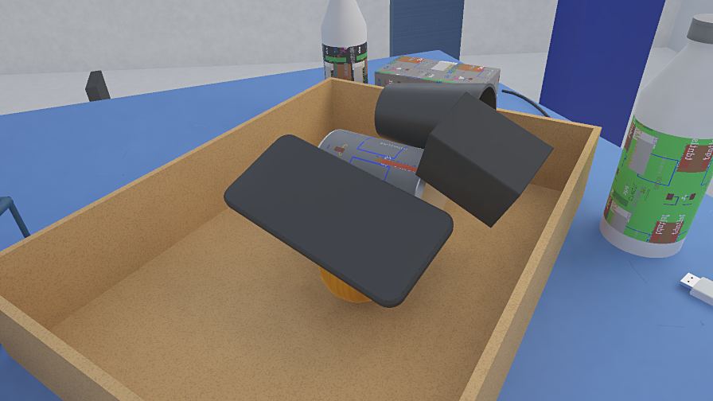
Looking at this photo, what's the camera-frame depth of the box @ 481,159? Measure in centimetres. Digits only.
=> 31.2
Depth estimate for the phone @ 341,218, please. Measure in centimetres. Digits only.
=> 32.8
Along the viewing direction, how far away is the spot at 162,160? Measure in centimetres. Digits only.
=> 56.5
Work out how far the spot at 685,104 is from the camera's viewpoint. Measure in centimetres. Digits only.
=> 32.6
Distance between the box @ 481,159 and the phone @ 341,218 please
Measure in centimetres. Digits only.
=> 10.1
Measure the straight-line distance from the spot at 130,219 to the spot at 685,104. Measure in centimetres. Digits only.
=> 41.8
